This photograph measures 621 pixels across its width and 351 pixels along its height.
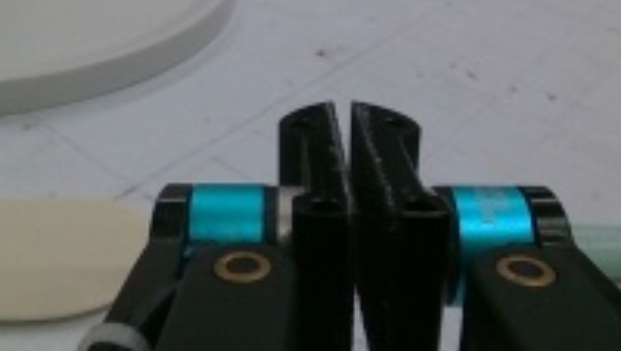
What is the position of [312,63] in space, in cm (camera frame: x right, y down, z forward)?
(0.0, -4.4, 26.0)

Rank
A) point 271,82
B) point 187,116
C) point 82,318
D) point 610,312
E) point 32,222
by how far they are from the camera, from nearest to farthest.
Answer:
point 610,312
point 82,318
point 32,222
point 187,116
point 271,82

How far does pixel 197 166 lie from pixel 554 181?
0.364ft

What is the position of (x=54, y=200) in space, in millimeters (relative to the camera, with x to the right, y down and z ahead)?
(-71, 7, 184)

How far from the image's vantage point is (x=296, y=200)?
0.256ft

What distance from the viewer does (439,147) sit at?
0.223 m

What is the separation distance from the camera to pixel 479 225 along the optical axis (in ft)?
0.258

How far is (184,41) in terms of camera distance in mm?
249

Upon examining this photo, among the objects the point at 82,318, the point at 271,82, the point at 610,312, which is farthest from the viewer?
the point at 271,82

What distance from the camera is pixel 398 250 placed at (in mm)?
74

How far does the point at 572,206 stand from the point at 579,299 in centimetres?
15.1

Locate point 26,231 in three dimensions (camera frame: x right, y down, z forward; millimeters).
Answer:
(-74, 15, 173)

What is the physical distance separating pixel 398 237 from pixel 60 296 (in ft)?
0.363

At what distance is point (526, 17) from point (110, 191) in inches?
8.50

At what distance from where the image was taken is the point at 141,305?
0.223 feet

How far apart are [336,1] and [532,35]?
0.088 m

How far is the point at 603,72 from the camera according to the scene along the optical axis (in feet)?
0.908

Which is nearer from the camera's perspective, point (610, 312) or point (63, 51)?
point (610, 312)

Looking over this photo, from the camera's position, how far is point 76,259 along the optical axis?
168mm

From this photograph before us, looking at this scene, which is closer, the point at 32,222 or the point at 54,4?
the point at 32,222

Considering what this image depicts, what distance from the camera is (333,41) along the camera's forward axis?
27.6cm

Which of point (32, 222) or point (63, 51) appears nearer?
point (32, 222)
